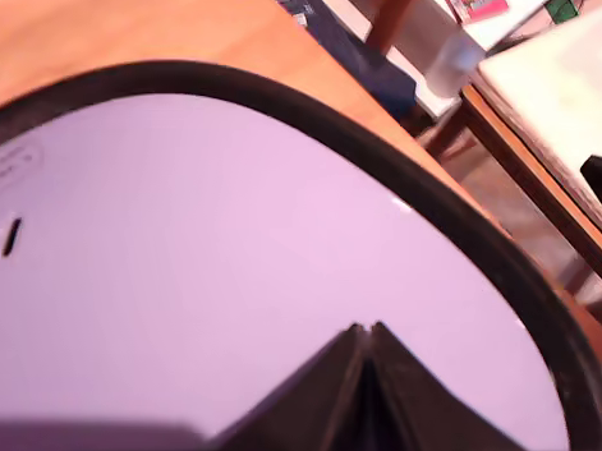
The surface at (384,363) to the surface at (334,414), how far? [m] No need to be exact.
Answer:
0.02
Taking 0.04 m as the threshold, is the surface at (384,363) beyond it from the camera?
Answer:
yes
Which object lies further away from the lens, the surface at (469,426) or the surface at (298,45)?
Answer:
surface at (298,45)
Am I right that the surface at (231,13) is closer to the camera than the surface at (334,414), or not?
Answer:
no
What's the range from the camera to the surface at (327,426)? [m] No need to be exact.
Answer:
0.09
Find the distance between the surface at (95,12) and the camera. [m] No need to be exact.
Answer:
0.42
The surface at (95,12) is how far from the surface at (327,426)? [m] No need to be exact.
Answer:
0.41
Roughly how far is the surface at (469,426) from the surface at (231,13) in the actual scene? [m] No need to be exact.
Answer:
0.41
